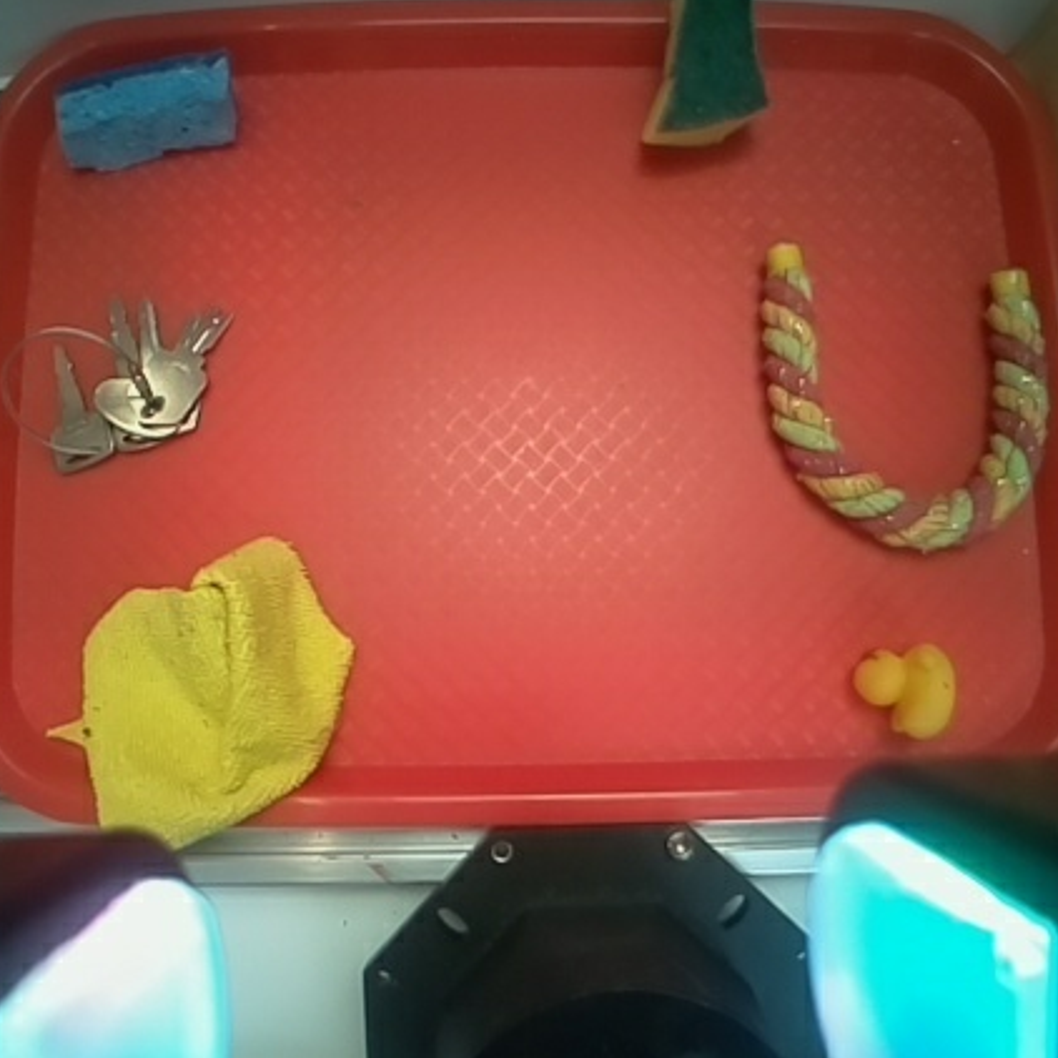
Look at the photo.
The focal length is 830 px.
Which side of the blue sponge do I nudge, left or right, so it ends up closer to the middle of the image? left
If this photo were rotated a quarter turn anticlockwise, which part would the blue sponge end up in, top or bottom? bottom
